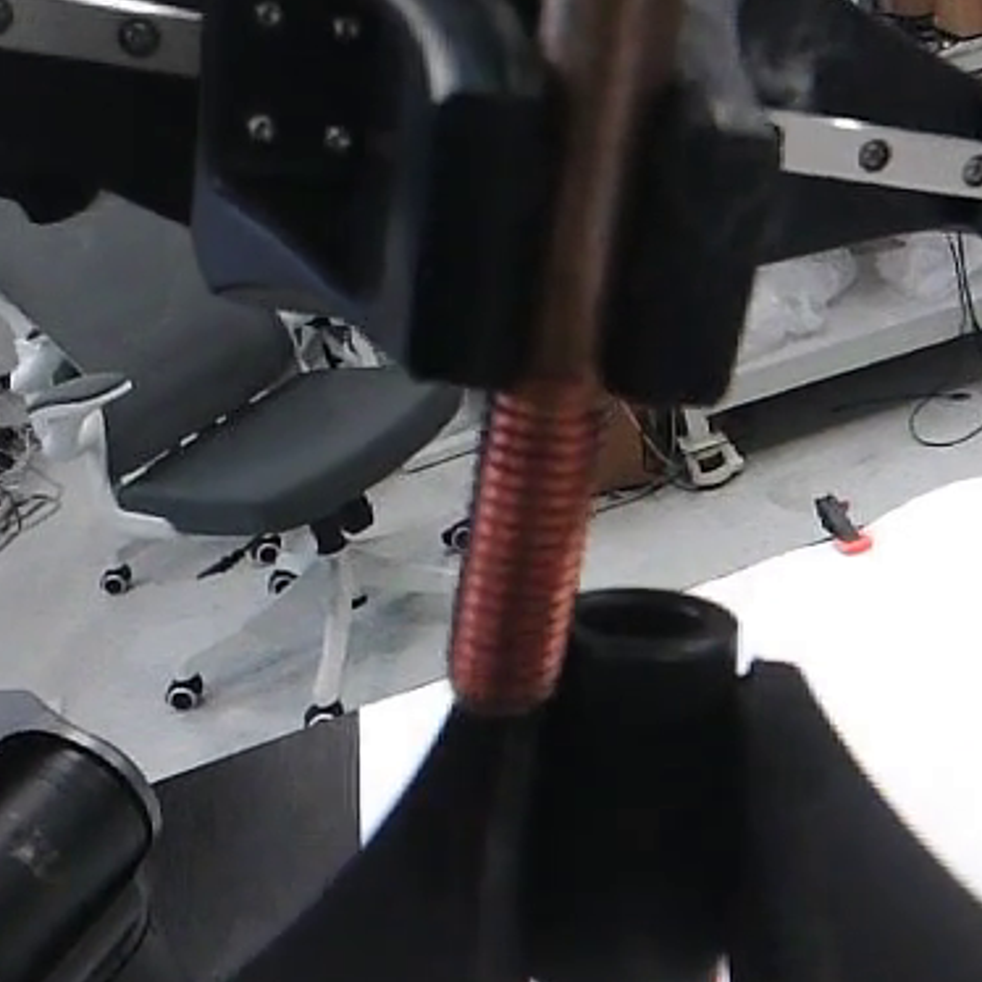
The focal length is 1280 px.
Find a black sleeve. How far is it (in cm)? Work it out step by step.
Location: (634, 820)
Opposite edges: (534, 798), (738, 811)
Apparent span = √((738 − 534)² + (811 − 798)²) = 204 px
Physical span ≈ 1.7 cm
Depth = focal length × physical span / apparent span = 1280 × 1.7 / 204 = 10.7 cm
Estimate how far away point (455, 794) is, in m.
0.10
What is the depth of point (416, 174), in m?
0.09
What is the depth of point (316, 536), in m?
2.25
